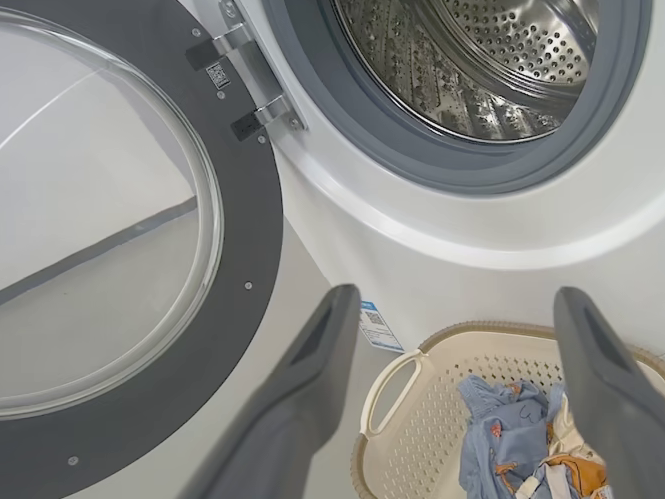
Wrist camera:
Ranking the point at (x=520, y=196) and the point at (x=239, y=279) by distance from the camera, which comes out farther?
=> point at (x=239, y=279)
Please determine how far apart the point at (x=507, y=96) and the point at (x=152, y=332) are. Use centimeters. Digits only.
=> 49.5
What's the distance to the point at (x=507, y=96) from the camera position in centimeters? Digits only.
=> 61.4
